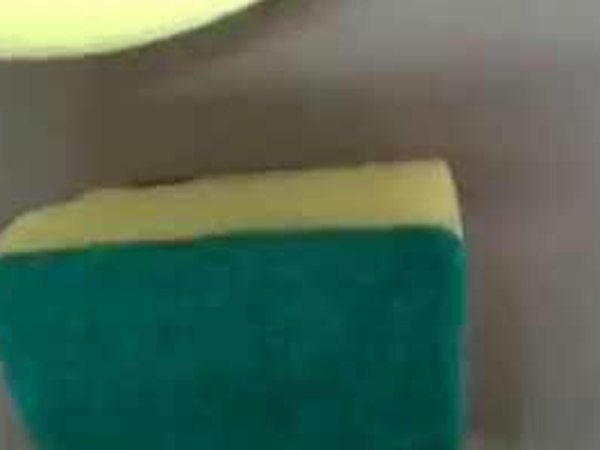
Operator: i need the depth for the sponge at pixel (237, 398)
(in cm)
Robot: 12.0 centimeters
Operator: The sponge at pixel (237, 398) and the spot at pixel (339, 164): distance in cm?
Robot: 4.6 centimeters
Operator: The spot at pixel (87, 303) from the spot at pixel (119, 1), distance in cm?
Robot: 3.9 centimeters
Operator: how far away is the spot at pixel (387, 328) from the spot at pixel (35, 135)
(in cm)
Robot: 6.9 centimeters
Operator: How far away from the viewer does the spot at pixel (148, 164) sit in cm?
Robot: 14.8 centimeters
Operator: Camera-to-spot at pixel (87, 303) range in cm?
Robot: 11.6 centimeters
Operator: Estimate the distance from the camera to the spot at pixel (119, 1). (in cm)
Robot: 11.5 centimeters
